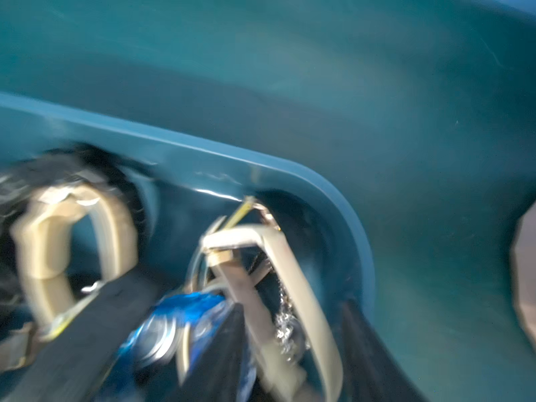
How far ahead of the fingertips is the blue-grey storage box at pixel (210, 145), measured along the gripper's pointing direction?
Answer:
Around 37mm to go.
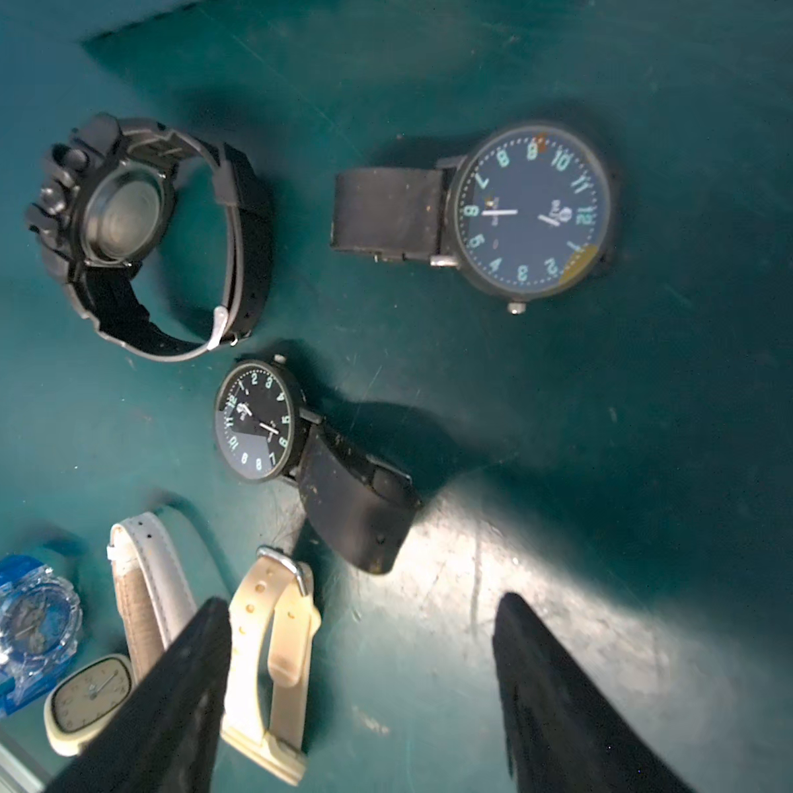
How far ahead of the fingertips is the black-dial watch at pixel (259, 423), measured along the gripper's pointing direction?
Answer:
Around 67mm to go.
